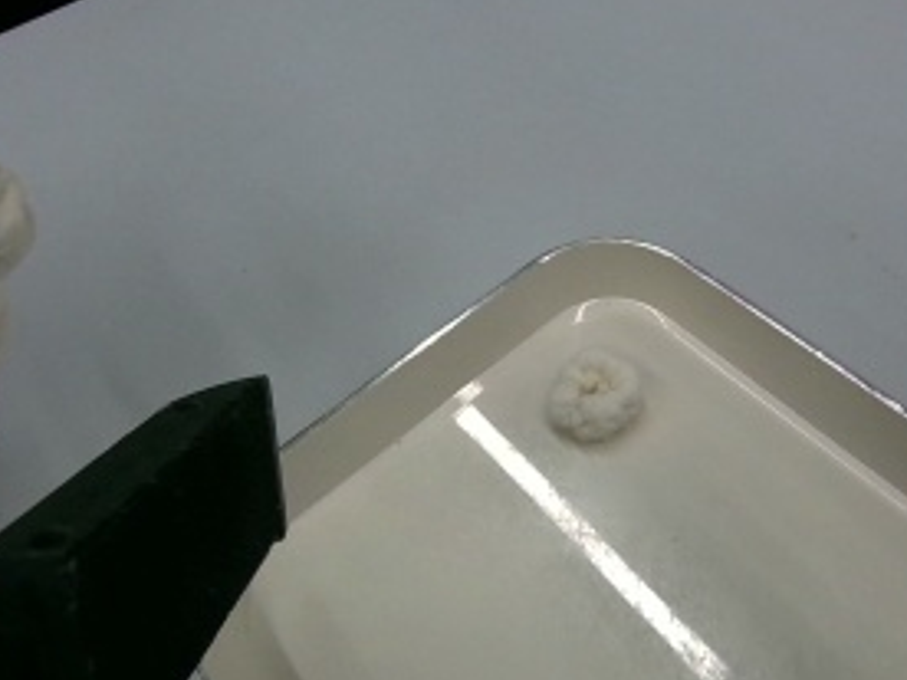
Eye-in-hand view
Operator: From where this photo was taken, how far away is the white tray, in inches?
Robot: 6.3
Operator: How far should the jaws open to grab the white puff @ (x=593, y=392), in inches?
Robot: 0.8
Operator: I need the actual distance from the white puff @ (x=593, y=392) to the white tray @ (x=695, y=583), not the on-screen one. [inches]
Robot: 2.0
